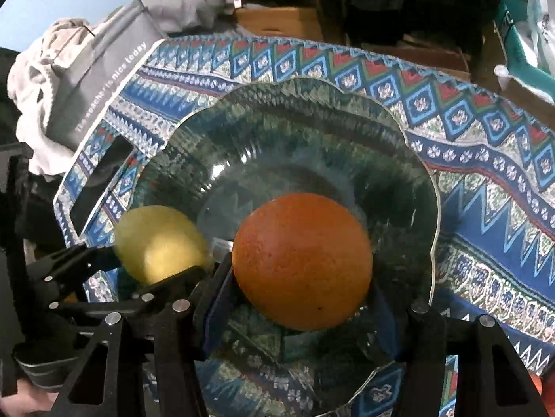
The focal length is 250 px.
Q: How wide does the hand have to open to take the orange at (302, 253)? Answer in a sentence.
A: A grasp on the orange at (302, 253) requires a jaw opening of about 5.6 cm.
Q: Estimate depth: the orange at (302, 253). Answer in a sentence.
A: The orange at (302, 253) has a depth from the camera of 8.7 cm.
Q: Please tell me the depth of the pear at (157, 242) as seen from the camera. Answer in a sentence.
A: The depth of the pear at (157, 242) is 13.5 cm.
